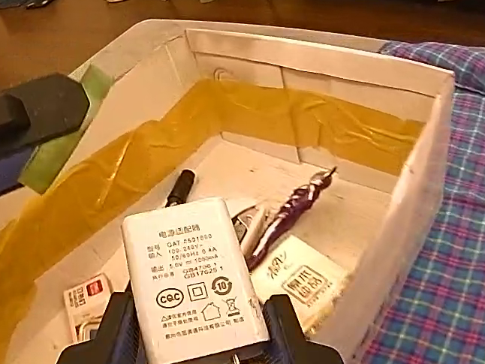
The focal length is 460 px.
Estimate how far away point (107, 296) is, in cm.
32.6
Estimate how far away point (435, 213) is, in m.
0.295
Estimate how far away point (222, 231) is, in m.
0.117
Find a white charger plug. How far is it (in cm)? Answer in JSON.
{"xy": [192, 289], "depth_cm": 10.8}
